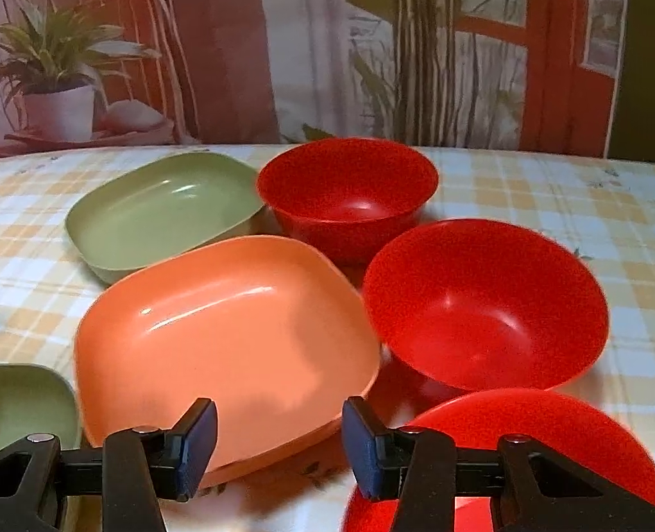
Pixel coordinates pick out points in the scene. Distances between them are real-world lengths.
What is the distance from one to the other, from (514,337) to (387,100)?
344mm

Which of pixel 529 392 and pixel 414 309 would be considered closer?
pixel 529 392

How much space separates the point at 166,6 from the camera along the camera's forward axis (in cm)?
47.7

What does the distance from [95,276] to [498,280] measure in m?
0.27

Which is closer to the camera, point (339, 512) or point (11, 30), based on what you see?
point (339, 512)

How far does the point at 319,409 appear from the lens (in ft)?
0.71

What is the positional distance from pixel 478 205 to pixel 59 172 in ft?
1.43

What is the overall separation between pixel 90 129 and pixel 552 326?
62.7 cm

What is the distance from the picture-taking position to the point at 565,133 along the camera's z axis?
1.504ft

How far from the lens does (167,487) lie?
85 millimetres

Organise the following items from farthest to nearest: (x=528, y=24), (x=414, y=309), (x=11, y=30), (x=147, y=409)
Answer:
(x=11, y=30) → (x=528, y=24) → (x=414, y=309) → (x=147, y=409)

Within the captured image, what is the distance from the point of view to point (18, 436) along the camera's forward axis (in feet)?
0.67

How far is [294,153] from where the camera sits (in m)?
0.34

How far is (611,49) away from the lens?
392mm

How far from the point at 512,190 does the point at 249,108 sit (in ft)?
1.07

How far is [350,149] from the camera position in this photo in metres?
0.34

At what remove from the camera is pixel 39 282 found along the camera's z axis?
0.32 meters

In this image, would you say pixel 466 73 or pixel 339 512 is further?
pixel 466 73

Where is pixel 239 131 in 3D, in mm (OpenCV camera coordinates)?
(-106, -167, 574)

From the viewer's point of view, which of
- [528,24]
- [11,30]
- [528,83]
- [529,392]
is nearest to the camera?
[529,392]

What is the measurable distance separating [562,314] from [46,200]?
1.495 feet

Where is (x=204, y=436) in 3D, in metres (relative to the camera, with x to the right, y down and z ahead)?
(-0.029, 0.041, 0.108)

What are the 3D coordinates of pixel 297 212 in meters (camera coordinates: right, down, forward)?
(-0.020, -0.037, 0.332)
